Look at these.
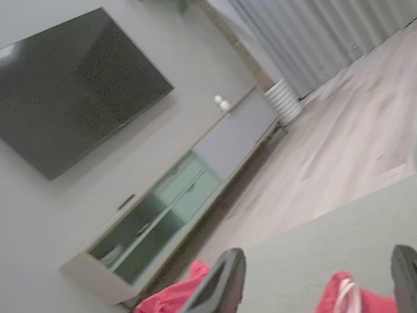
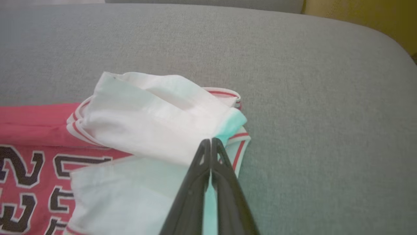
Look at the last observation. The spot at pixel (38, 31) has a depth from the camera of 0.8 feet.
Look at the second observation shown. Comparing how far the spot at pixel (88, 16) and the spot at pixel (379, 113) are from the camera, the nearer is the spot at pixel (379, 113).
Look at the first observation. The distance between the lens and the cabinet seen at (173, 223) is 8.0 feet.
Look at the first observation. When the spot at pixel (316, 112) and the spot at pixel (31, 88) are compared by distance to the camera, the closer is the spot at pixel (31, 88).
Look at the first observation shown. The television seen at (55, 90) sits 8.8 feet from the camera.
